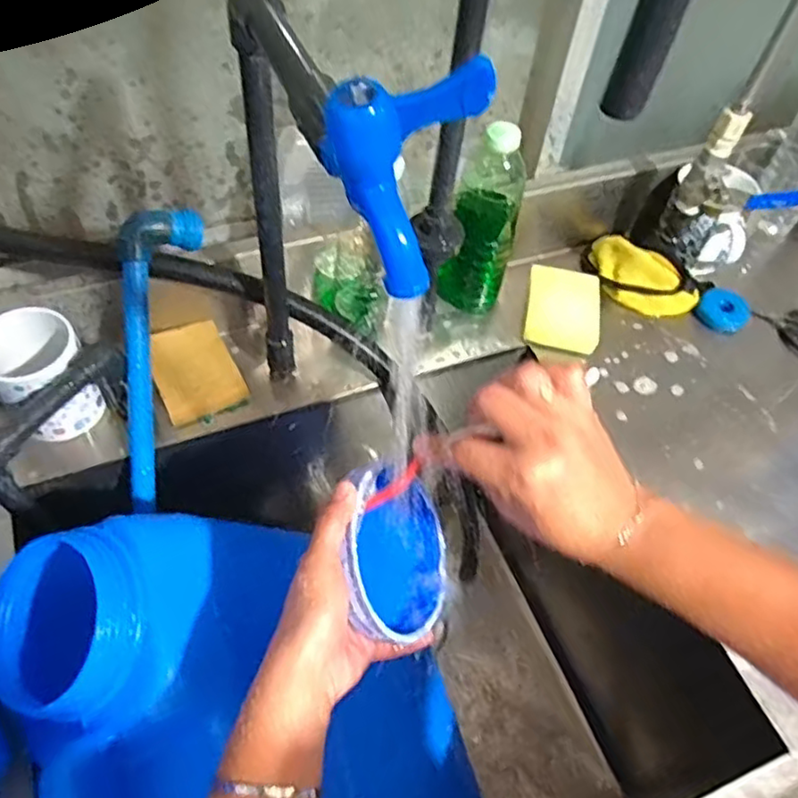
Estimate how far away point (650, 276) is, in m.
0.727
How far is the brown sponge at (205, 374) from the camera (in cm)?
63.4
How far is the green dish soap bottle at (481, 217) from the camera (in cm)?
67.0
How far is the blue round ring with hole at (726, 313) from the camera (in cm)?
74.5
